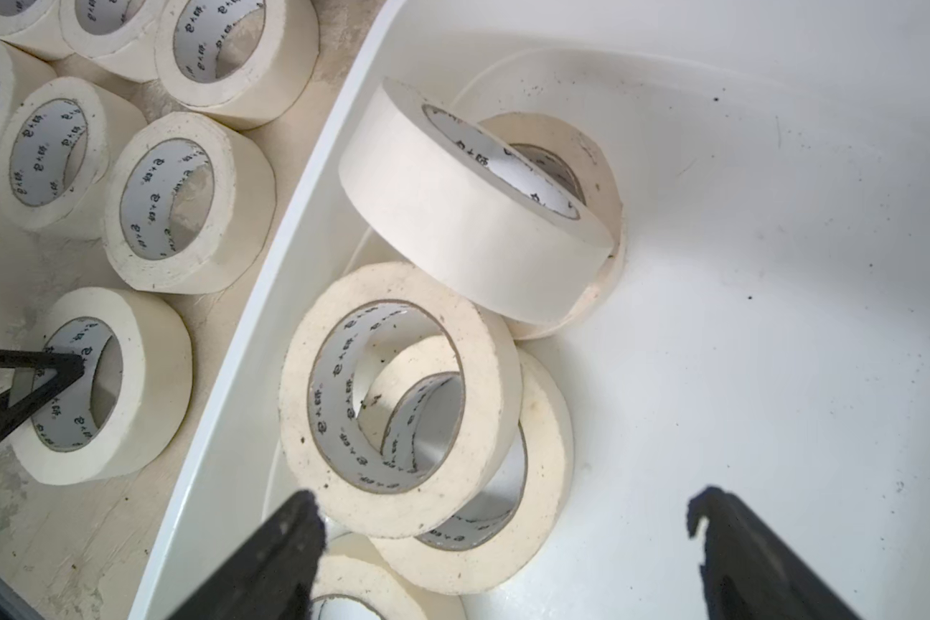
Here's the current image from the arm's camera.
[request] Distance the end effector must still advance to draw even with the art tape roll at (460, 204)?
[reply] Approximately 8.8cm.
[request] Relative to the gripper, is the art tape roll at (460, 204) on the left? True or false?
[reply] True.
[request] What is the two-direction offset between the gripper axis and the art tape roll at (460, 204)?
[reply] Left: 1.9cm, up: 2.8cm.
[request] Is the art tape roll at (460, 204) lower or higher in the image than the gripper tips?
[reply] Higher.
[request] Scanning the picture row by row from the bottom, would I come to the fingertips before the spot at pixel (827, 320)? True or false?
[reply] True.
